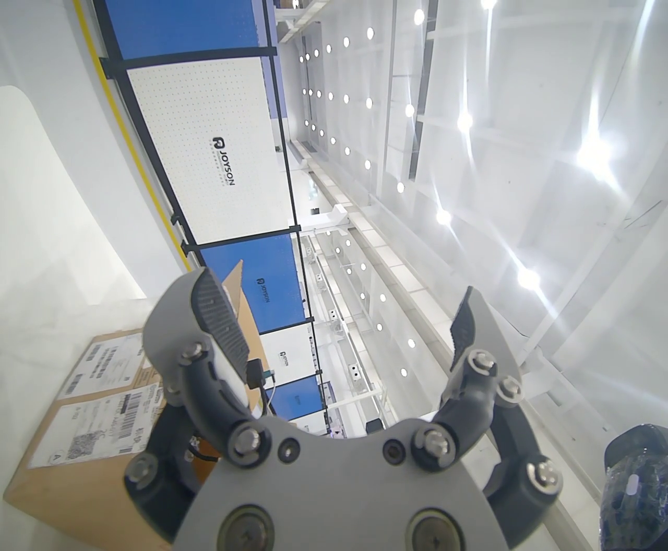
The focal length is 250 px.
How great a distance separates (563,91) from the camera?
3.114 meters

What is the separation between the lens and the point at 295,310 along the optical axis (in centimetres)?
346.5

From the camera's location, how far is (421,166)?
607.2cm

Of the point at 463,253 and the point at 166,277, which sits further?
the point at 463,253

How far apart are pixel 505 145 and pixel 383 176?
147.68 inches

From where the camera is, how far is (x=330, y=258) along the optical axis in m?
9.133

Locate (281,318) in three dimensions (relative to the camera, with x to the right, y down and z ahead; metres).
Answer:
(-0.816, 0.588, 3.467)

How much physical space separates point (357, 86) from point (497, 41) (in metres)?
4.562

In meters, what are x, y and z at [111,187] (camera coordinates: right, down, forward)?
(-1.448, -0.557, 1.489)

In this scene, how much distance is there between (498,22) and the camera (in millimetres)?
3609

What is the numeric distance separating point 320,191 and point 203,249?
744.0 cm

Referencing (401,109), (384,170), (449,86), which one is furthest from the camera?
(384,170)

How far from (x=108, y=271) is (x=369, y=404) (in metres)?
7.155

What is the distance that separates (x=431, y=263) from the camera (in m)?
6.484

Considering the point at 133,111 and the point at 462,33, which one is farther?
the point at 462,33

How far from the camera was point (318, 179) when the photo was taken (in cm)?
948.7

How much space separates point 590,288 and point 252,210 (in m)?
4.659

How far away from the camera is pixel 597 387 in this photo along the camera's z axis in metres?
3.322

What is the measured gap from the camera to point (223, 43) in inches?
64.90

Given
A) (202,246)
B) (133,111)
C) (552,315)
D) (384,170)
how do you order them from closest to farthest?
(133,111)
(202,246)
(552,315)
(384,170)

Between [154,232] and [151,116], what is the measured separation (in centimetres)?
87.7

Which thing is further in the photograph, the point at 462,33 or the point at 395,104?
the point at 395,104

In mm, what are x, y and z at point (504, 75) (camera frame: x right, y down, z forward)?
(2684, -3292, 3823)
